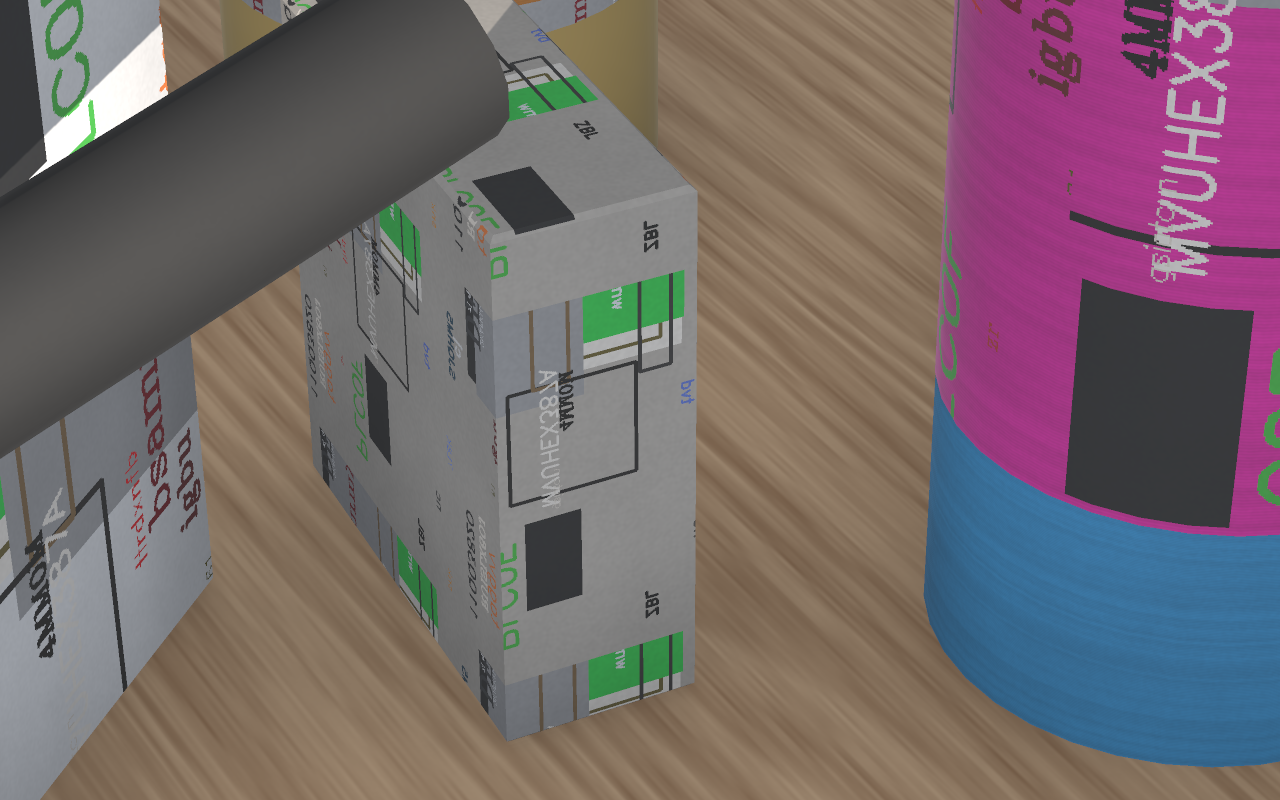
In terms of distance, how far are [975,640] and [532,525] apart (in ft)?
0.227

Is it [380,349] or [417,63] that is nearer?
[417,63]

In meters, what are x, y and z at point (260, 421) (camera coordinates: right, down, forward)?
(-0.060, 0.003, 0.550)

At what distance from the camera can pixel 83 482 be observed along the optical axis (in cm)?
46.8

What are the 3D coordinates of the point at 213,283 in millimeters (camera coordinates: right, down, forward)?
(-43, -12, 349)

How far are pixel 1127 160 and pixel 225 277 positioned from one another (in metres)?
0.131

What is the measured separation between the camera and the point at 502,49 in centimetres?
47.8

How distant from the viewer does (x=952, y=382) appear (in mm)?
478

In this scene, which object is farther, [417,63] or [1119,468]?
[1119,468]

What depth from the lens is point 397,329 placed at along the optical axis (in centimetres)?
48.2

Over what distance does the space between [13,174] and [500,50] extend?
0.077 m

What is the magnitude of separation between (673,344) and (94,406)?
0.078 m

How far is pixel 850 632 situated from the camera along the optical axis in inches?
19.90

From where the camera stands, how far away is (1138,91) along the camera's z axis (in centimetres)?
42.5

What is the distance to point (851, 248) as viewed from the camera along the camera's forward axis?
0.591 m

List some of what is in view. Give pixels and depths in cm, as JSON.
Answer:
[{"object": "box", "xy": [524, 396], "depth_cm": 45.3}]

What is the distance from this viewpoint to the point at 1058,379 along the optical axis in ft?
1.491
